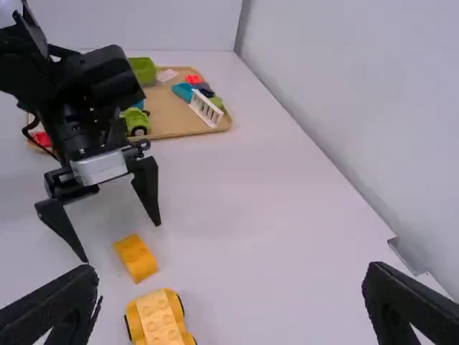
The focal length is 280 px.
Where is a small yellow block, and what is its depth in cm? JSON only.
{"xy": [139, 261], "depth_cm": 33.9}
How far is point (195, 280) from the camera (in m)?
0.36
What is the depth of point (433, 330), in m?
0.06
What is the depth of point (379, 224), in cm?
49.5
